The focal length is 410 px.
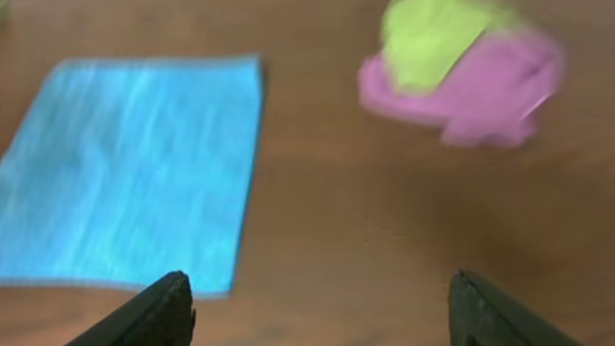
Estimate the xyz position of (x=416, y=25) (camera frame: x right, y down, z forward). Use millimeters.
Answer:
(140, -188, 505)

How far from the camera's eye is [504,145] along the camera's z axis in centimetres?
44.7

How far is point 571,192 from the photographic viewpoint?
41.2 cm

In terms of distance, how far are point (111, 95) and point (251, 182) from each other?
239 millimetres

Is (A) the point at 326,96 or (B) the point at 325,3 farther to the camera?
(B) the point at 325,3

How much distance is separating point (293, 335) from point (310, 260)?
0.228ft

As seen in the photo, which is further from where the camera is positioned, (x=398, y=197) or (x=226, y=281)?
(x=398, y=197)

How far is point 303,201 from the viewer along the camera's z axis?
1.419 ft

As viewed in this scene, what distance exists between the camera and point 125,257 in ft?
1.358

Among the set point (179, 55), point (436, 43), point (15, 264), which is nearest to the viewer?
point (15, 264)

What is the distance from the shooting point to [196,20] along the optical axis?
0.597 m

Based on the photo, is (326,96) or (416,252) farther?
(326,96)

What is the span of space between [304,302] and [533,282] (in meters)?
0.211

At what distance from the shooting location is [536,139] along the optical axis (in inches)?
17.62

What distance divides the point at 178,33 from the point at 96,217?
0.963ft

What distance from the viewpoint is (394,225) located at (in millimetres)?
411

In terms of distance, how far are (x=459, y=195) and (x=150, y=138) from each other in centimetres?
36.0

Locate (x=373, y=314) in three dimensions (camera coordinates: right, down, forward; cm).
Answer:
(5.9, 12.7, 37.1)

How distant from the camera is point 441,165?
17.36 inches

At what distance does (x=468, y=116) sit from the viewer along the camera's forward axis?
43.1cm

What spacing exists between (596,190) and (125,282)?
0.484 m

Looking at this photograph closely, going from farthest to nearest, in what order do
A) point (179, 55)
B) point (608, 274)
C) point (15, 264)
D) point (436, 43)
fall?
point (179, 55) > point (436, 43) > point (15, 264) > point (608, 274)

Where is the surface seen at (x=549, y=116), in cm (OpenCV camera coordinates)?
(28.1, -6.5, 46.1)
